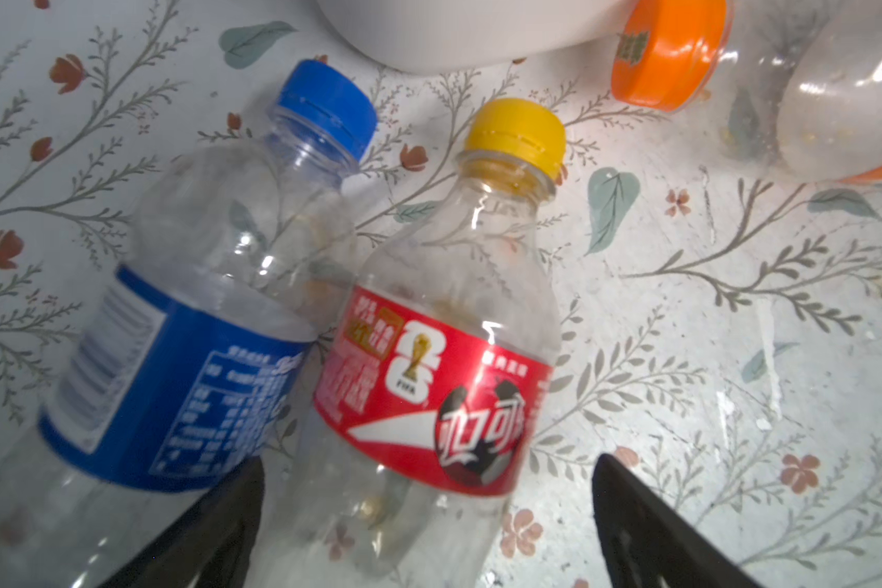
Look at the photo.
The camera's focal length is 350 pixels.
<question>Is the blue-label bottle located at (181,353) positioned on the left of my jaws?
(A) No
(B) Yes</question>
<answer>(B) Yes</answer>
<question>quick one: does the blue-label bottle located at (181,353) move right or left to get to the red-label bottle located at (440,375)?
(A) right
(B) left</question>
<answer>(A) right</answer>
